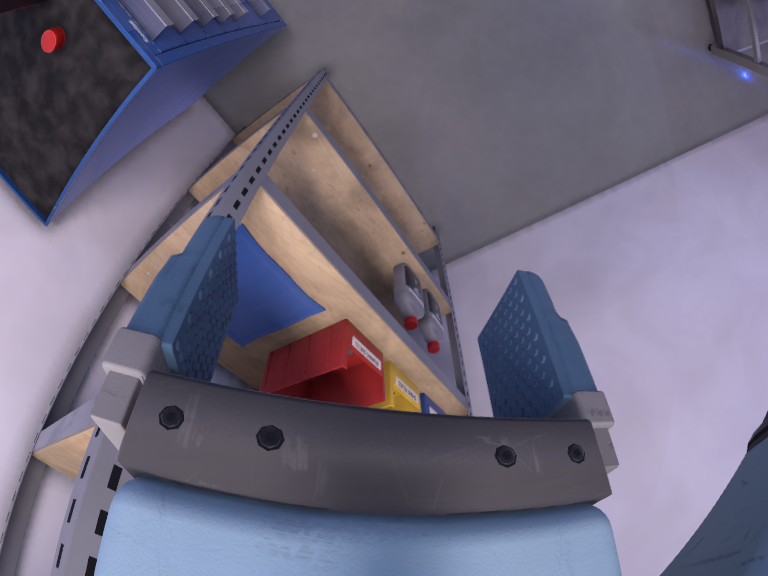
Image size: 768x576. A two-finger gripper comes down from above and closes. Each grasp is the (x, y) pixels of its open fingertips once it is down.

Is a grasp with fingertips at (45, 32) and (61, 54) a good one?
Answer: Yes

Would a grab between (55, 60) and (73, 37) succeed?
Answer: No

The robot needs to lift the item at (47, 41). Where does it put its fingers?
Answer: [[54, 21], [57, 55]]

